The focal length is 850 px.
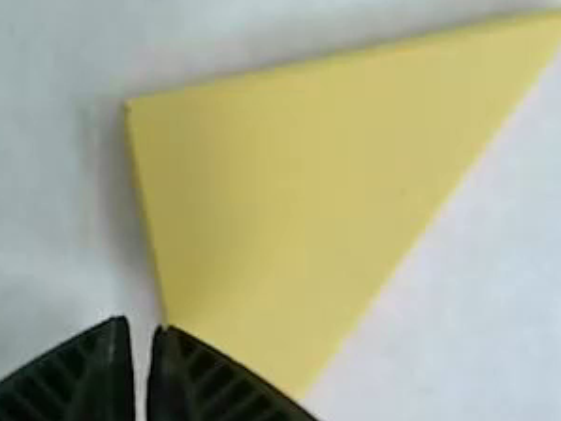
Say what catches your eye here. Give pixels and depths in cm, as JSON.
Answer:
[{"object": "yellow triangle", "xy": [326, 192], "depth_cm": 14.4}]

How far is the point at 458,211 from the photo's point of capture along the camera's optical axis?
0.147 m

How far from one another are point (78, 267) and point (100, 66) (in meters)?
0.035

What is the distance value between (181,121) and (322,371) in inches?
1.99

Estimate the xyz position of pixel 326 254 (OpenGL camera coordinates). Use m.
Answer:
(0.008, -0.008, -0.146)

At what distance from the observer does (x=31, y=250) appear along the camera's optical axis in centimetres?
14.4

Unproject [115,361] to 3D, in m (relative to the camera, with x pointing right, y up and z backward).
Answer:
(-0.023, -0.021, -0.117)

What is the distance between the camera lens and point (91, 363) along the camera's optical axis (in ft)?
0.373

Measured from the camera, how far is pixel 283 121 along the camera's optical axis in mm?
141

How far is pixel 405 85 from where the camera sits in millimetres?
142

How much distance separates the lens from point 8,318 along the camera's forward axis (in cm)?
14.5

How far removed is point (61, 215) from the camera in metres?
0.143

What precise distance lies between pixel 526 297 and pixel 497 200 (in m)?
0.018

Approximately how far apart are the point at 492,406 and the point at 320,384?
0.030 metres

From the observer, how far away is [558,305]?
15.2 centimetres
